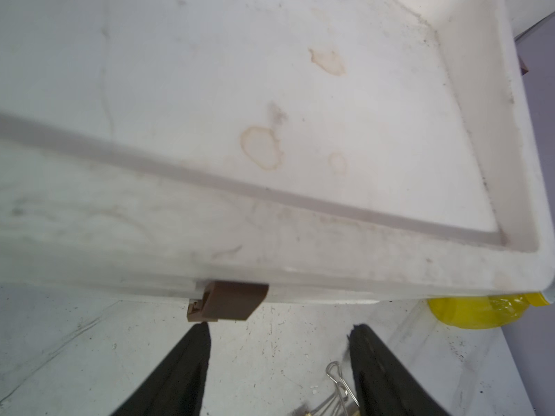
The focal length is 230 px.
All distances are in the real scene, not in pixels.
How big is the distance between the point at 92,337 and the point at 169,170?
0.26 metres

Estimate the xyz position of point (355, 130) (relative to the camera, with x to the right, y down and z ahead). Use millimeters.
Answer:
(32, -30, 94)

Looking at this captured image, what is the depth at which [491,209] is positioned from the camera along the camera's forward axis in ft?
0.38

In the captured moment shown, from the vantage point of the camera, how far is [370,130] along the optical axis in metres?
0.10

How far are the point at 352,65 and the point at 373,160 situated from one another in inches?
1.94

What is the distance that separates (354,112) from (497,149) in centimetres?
8.8

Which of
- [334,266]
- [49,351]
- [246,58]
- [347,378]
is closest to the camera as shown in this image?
[334,266]

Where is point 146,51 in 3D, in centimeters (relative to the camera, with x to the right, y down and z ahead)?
(-3.9, -4.4, 7.0)

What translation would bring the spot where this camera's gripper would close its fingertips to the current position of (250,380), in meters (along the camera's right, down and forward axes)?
(-0.033, 0.131, 0.169)

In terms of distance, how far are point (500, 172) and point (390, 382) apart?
117mm

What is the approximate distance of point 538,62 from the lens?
1.337 feet

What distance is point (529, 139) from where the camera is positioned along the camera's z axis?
11.6 cm

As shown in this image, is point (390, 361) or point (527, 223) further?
point (527, 223)

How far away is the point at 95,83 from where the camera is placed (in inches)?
2.41

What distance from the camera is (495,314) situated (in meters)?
0.32

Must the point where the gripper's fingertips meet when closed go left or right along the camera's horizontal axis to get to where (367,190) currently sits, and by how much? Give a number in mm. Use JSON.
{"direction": "right", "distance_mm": 30}

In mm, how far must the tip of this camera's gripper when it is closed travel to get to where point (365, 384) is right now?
33

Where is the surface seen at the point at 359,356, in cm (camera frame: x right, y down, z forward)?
(3.1, 5.2, 8.7)

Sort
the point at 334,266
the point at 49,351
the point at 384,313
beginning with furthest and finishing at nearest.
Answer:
the point at 384,313 → the point at 49,351 → the point at 334,266

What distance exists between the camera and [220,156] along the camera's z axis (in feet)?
0.22

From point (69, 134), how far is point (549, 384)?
0.71 metres

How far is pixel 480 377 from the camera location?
15.27 inches

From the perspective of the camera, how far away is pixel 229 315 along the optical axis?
0.301 feet

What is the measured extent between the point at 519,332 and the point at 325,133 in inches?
24.52

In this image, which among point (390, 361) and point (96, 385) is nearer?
point (390, 361)

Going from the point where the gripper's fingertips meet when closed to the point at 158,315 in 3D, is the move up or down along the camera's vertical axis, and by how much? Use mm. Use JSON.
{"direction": "down", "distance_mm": 58}

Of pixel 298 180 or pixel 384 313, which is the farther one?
pixel 384 313
